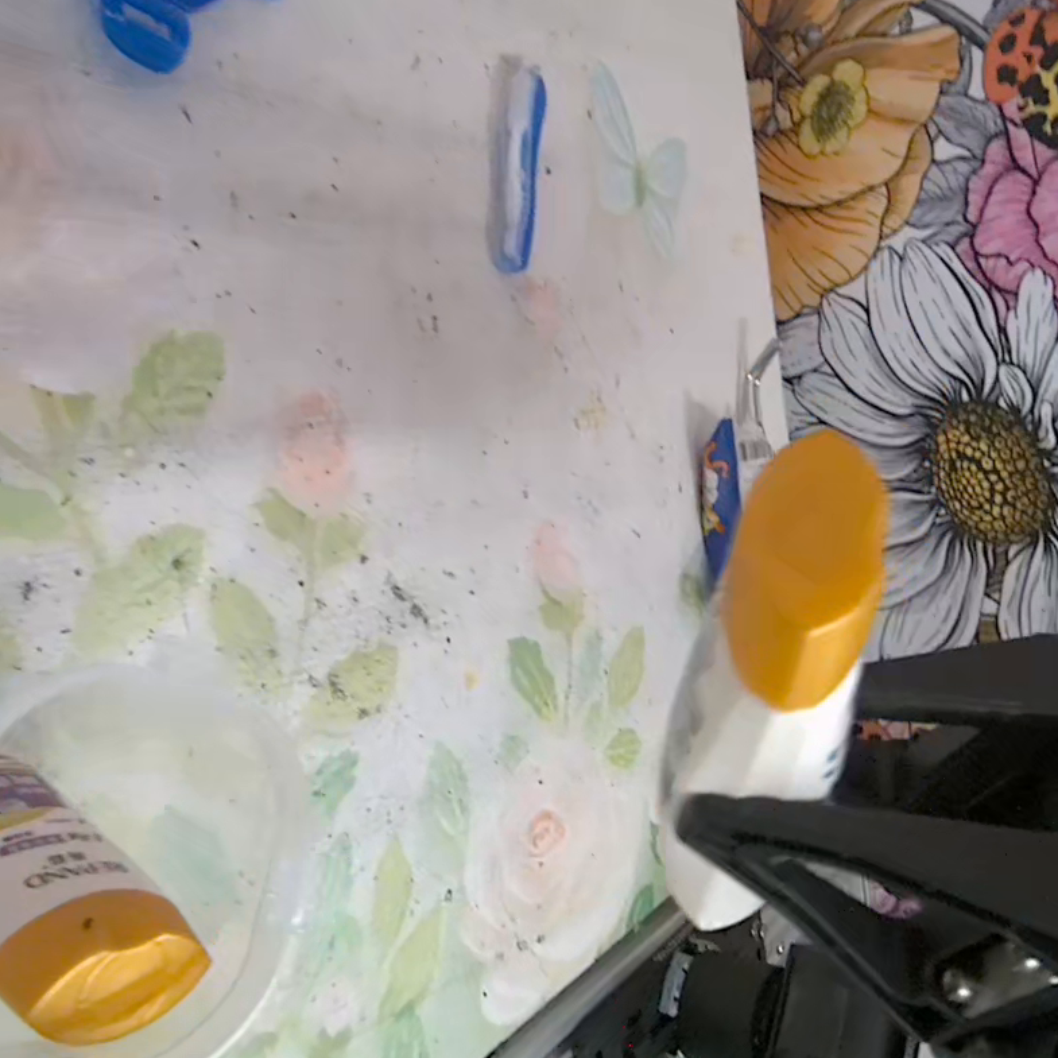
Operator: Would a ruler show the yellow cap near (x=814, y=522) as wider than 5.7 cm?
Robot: no
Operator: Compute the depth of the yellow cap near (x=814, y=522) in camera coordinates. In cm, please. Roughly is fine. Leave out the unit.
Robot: 14
